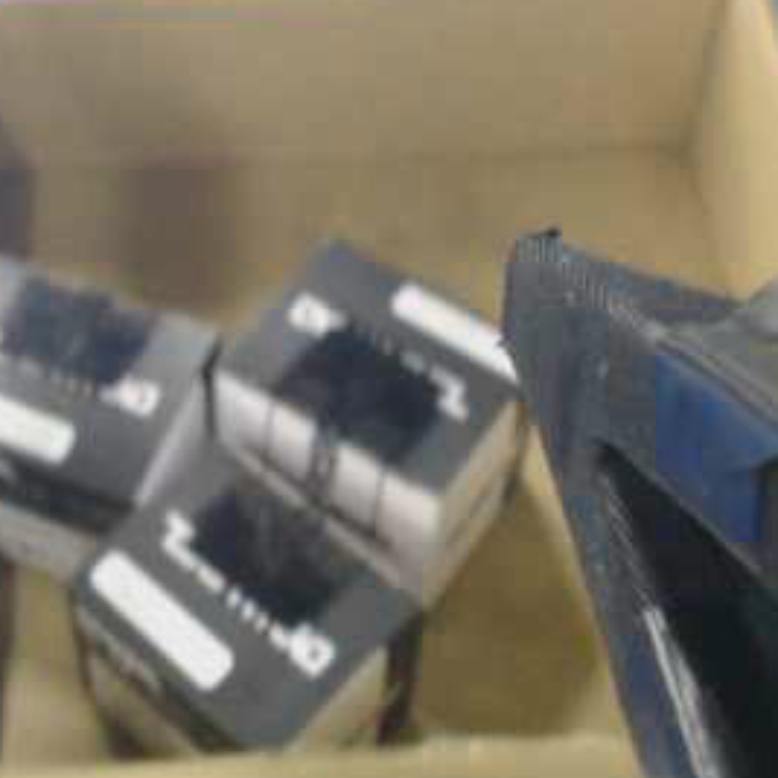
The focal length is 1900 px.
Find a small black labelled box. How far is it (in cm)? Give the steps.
Location: (56, 397)
Endpoints: (6, 555), (103, 296)
Span in pixels = √((103 - 6)² + (555 - 296)²) = 277 px
True span ≈ 6.7 cm
Distance = focal length · true span / span in pixels = 1900 · 6.7 / 277 = 46.0 cm
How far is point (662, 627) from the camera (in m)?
0.137
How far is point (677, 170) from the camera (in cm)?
52.0
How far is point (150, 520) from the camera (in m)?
0.398
